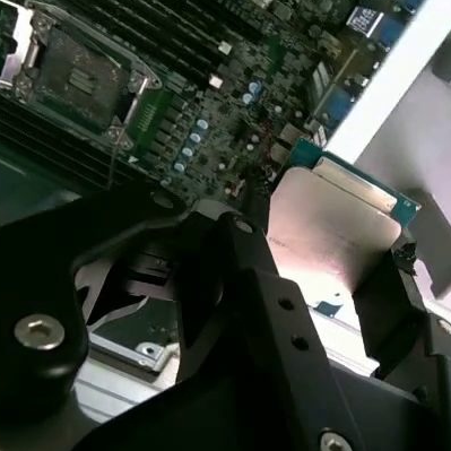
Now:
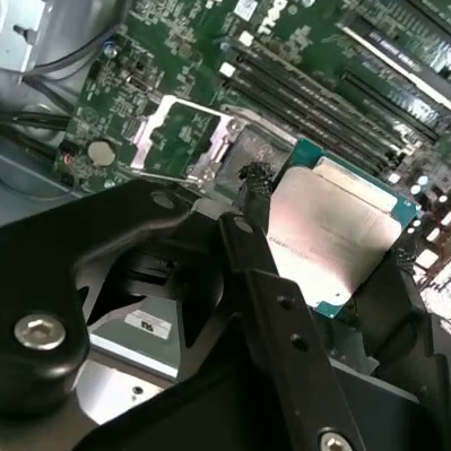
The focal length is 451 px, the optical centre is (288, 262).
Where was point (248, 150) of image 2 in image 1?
[62, 54]
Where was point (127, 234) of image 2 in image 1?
on the gripper
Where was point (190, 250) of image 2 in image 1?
on the gripper
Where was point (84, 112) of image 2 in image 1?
out of view
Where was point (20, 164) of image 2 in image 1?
out of view
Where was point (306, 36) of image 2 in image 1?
out of view
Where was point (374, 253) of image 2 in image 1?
moved
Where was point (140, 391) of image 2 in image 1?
hidden
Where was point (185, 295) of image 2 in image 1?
on the gripper
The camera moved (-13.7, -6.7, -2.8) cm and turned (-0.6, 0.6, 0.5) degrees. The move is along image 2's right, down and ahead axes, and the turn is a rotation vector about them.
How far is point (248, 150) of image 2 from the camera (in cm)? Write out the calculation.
In image 1: (62, 54)
Lens distortion: small
Without the rotation = (62, 54) rotated by (0.6, -0.6, -0.5) degrees = (53, 49)
Parallax in x = 53 − 248 = -195 px
Pixels from centre = 53 − 288 = -235 px
Depth = (focal length × move right − pixels from centre × move ahead) / parallax = (451 × (-13.7) − (-235) × (-2.8)) / (-195) = (-6178.7 − 658) / (-195) = -6836.7 / (-195) = 35.1 cm
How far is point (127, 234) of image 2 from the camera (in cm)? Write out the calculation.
In image 1: it moves with the camera, so can't triangulate
Depth by eye ≈ 9.1 cm
